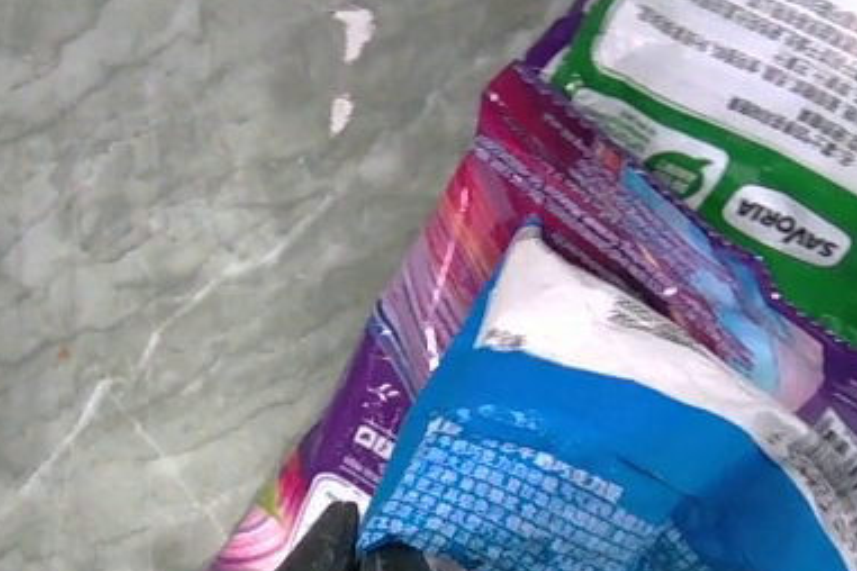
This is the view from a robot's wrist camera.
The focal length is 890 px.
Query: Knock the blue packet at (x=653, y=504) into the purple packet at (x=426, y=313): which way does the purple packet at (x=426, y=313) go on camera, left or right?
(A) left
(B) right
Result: (A) left
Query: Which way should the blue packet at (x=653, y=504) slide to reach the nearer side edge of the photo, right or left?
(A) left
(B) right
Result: (B) right
